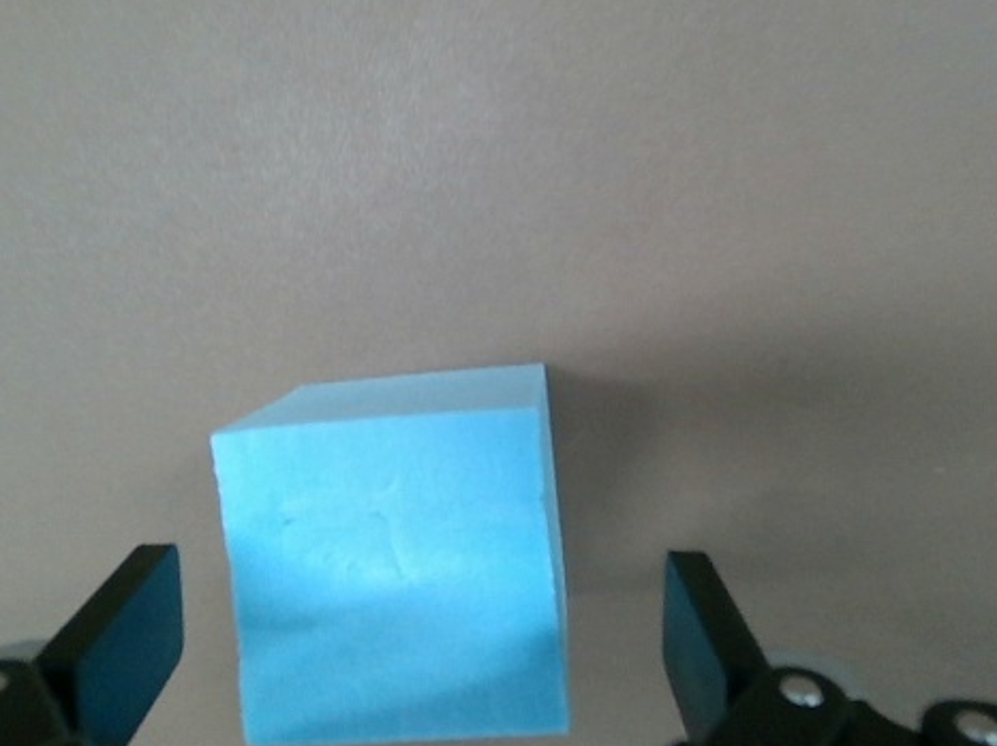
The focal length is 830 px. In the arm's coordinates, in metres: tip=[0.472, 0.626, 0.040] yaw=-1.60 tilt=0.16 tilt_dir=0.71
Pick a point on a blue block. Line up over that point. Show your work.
Blue block: at (396, 584)
Spot straight below the gripper: (430, 567)
Error right in the image ≈ -0.003 m
Error up in the image ≈ 0.003 m
Image right, in the arm's axes = (cos(yaw), sin(yaw)) = (cos(-1.60), sin(-1.60)) = (-0.029, -1.000)
Image up, in the arm's axes = (-sin(yaw), cos(yaw)) = (1.000, -0.029)
Move = error right * image right + error up * image up = -0.003 * (-0.029, -1.000) + 0.003 * (1.000, -0.029) = (0.003, 0.003) m
Goal = tip + move = (0.472, 0.626) + (0.003, 0.003) = (0.475, 0.629) m
Distance to move = sqrt(0.003^2 + 0.003^2) = 0.004 m
Lined up before the move (within 0.02 m)? 0.004 < 0.02, so yes
